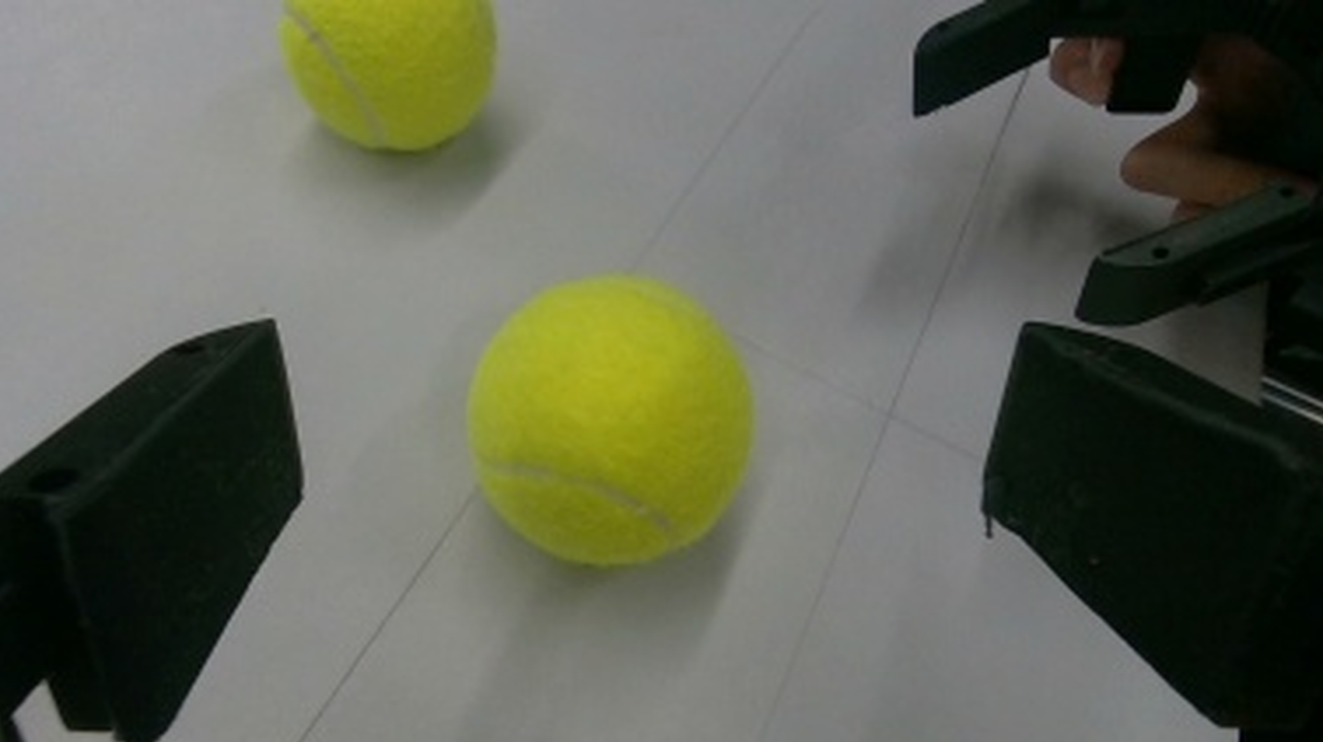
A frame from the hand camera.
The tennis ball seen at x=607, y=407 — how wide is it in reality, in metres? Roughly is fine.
Approx. 0.06 metres
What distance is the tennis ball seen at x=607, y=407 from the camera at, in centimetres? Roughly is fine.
Approx. 15 centimetres
